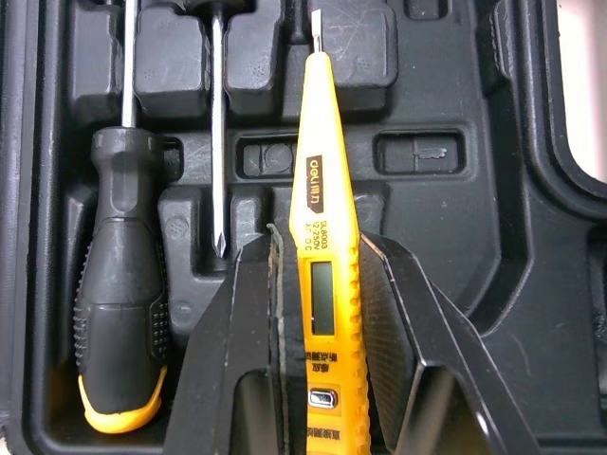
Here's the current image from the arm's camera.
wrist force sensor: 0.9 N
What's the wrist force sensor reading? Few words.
It reads 0.9 N.
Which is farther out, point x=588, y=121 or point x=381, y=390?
Point x=588, y=121.
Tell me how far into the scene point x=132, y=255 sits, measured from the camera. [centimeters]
10.1 centimeters.
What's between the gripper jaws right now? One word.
Tester
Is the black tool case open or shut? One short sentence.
The tool case is open.
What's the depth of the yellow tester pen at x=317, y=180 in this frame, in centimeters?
9.9 centimeters.
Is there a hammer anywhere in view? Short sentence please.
No, there's no hammer in view.
